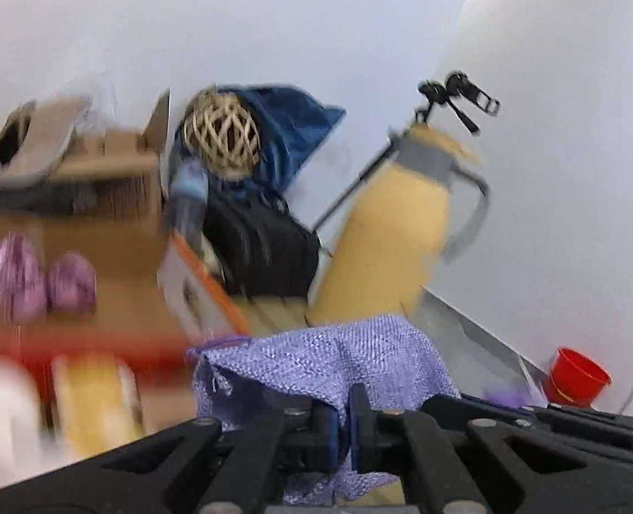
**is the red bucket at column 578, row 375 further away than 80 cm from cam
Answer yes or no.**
Yes

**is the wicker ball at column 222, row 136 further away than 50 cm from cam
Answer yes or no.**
Yes

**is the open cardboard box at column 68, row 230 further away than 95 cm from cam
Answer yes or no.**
No

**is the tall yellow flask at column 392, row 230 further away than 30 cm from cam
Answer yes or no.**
Yes

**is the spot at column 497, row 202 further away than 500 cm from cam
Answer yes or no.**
No

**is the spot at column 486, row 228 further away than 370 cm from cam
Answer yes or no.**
No

